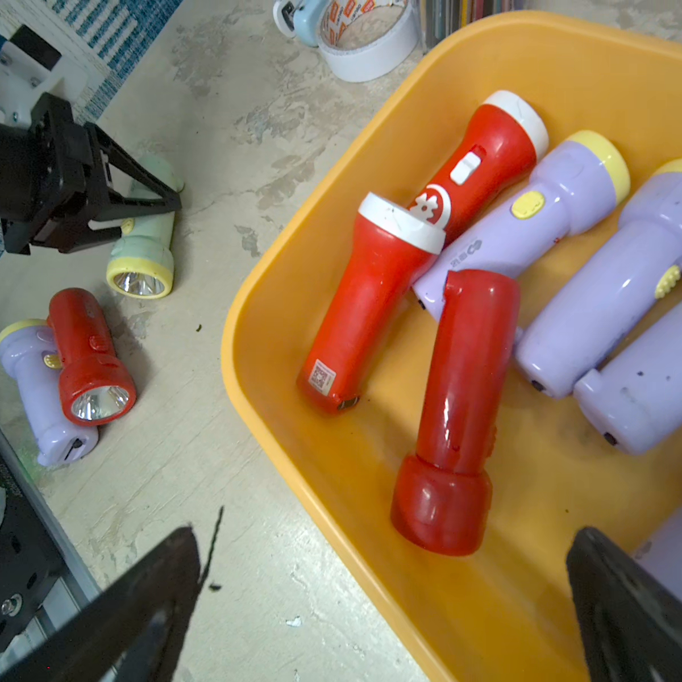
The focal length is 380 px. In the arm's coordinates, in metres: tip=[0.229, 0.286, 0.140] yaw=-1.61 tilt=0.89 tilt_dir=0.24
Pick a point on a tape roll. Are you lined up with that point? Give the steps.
Tape roll: at (367, 62)
Where the gripper would land, going straight down: (448, 532)
Error right in the image ≈ -0.054 m
Error up in the image ≈ 0.330 m
Image right, in the arm's axes = (cos(yaw), sin(yaw)) = (cos(-1.61), sin(-1.61)) = (-0.039, -0.999)
Image up, in the arm's axes = (-sin(yaw), cos(yaw)) = (0.999, -0.039)
Move = error right · image right + error up · image up = -0.054 · (-0.039, -0.999) + 0.330 · (0.999, -0.039) = (0.332, 0.041) m
New position = tip + move = (0.229, 0.286) + (0.332, 0.041) = (0.561, 0.327) m
Length of the move = √(0.332² + 0.041²) = 0.335 m
Lined up (within 0.02 m)? 0.335 ≥ 0.02, so no
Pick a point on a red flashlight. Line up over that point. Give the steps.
Red flashlight: at (443, 484)
Where the gripper would land, going straight down: (448, 532)
Error right in the image ≈ -0.001 m
Error up in the image ≈ 0.019 m
Image right, in the arm's axes = (cos(yaw), sin(yaw)) = (cos(-1.61), sin(-1.61)) = (-0.039, -0.999)
Image up, in the arm's axes = (-sin(yaw), cos(yaw)) = (0.999, -0.039)
Move = error right · image right + error up · image up = -0.001 · (-0.039, -0.999) + 0.019 · (0.999, -0.039) = (0.019, 0.000) m
New position = tip + move = (0.229, 0.286) + (0.019, 0.000) = (0.248, 0.286) m
Length of the move = √(0.019² + 0.000²) = 0.019 m
Lined up before the move (within 0.02 m)? 0.019 < 0.02, so yes
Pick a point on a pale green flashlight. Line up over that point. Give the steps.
Pale green flashlight: at (140, 266)
Where the gripper would land, going straight down: (448, 532)
Error right in the image ≈ -0.245 m
Error up in the image ≈ 0.177 m
Image right, in the arm's axes = (cos(yaw), sin(yaw)) = (cos(-1.61), sin(-1.61)) = (-0.039, -0.999)
Image up, in the arm's axes = (-sin(yaw), cos(yaw)) = (0.999, -0.039)
Move = error right · image right + error up · image up = -0.245 · (-0.039, -0.999) + 0.177 · (0.999, -0.039) = (0.186, 0.238) m
New position = tip + move = (0.229, 0.286) + (0.186, 0.238) = (0.415, 0.524) m
Length of the move = √(0.186² + 0.238²) = 0.302 m
Lined up before the move (within 0.02 m)? 0.302 ≥ 0.02, so no
